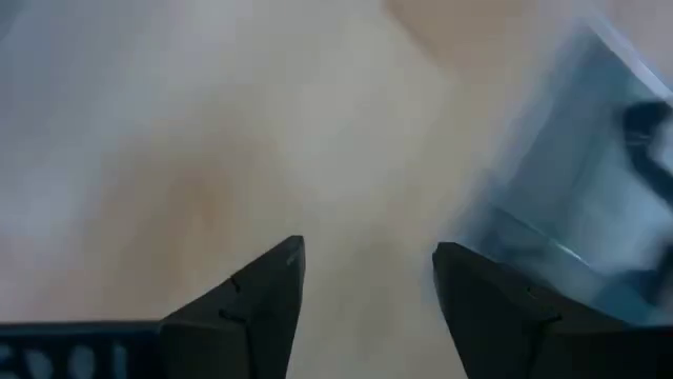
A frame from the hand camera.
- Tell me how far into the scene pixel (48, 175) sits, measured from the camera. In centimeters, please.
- 11 centimeters or so.
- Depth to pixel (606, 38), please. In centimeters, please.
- 17 centimeters, roughly.
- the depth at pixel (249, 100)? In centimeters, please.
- I'd say 13 centimeters.
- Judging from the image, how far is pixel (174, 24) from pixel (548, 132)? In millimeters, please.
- I get 169 millimeters.
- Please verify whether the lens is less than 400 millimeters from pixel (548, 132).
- Yes
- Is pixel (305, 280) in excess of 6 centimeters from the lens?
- Yes
